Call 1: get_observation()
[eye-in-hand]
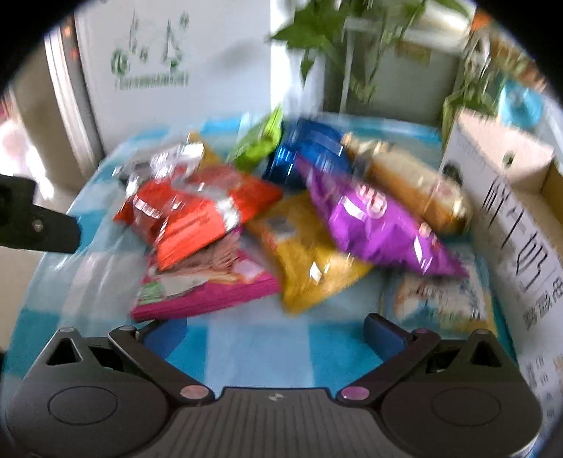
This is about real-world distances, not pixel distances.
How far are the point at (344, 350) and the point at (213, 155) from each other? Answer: 223 millimetres
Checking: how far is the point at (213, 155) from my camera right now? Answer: 275 millimetres
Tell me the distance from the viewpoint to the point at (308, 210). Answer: 195 millimetres
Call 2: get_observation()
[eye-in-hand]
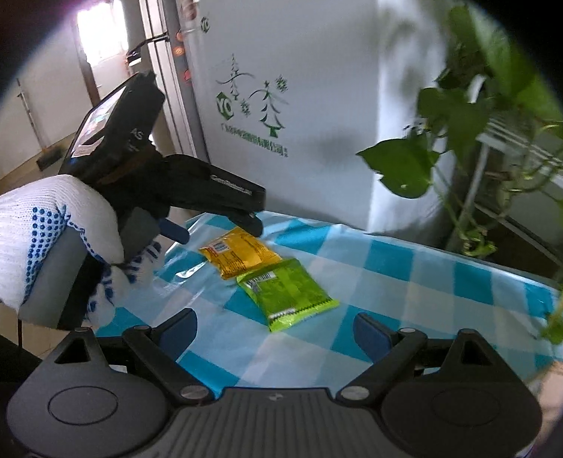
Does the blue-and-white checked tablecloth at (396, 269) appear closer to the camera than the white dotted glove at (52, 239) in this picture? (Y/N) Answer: N
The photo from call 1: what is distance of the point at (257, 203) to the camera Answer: 178 millimetres
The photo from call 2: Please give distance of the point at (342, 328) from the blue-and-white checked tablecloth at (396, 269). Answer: 104 millimetres
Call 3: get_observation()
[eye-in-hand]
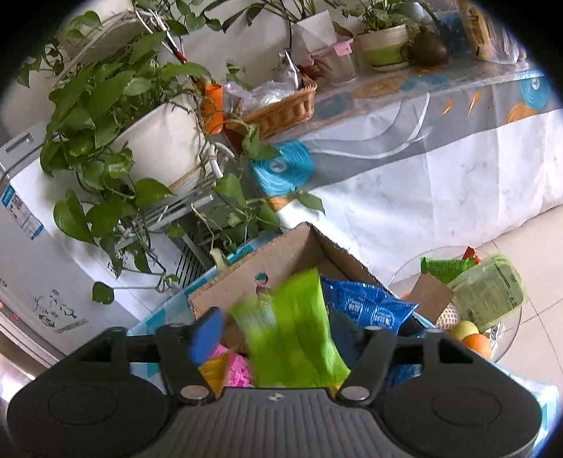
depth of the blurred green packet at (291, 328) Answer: 126 millimetres
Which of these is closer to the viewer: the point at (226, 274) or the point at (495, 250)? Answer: the point at (226, 274)
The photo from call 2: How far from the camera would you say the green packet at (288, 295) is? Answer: 253 millimetres
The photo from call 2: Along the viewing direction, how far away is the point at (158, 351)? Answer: 70 millimetres
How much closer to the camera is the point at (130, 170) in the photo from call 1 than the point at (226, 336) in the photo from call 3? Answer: 179 millimetres
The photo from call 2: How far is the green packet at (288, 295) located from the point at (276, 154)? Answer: 248 millimetres
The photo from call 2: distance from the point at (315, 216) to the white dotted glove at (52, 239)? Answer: 348 millimetres
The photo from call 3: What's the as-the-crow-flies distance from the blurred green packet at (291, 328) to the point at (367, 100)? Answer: 465 millimetres
